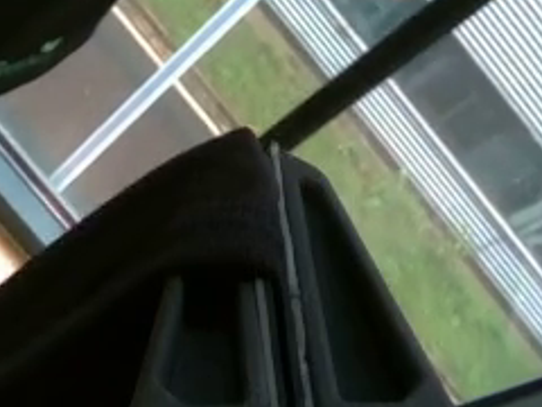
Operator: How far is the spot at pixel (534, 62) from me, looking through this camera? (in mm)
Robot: 988 millimeters
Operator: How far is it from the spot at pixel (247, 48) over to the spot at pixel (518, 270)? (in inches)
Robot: 20.5 inches
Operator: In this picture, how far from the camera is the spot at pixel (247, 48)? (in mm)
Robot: 1121 millimeters
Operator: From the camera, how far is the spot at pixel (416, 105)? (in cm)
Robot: 106.9 centimeters
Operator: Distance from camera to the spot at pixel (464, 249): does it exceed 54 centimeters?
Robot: Yes
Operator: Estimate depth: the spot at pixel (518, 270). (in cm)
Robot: 112.5 centimeters
